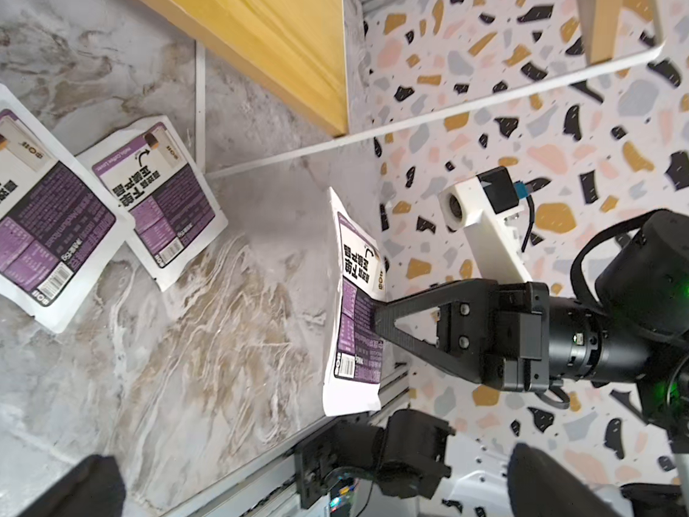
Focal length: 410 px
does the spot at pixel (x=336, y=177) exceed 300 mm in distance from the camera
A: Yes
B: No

A

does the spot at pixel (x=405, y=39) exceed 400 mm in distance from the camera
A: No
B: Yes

B

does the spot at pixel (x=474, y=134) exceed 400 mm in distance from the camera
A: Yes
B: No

A

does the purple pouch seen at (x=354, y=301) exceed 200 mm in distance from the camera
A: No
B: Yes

B

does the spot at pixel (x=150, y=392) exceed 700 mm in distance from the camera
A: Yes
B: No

B

